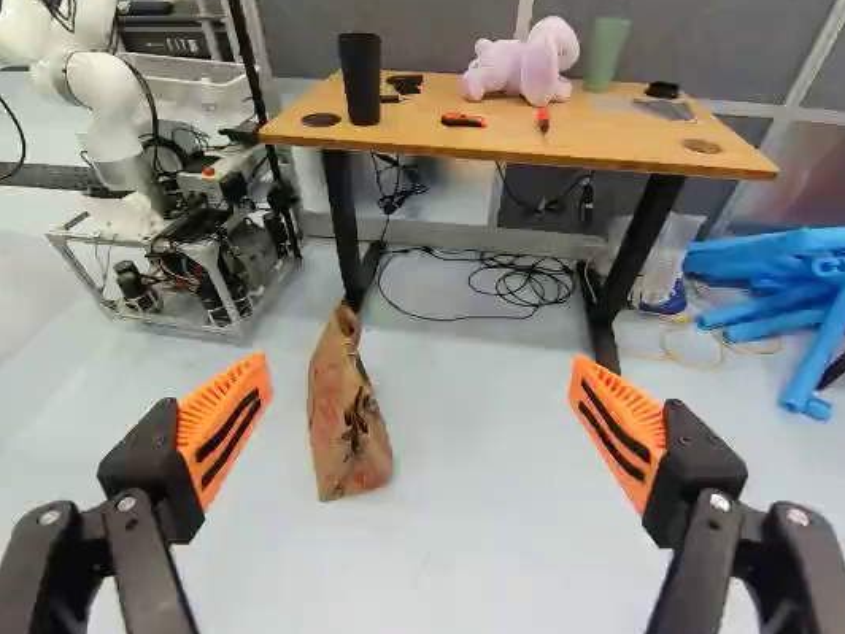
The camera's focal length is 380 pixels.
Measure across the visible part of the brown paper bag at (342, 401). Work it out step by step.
Actual span ≈ 42.8 cm
Endpoints: (329, 318), (358, 492)
Span in pixels = √((358 - 329)² + (492 - 318)²) = 176 px
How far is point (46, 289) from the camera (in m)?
1.48
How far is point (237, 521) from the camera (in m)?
0.88
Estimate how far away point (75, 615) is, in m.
0.09
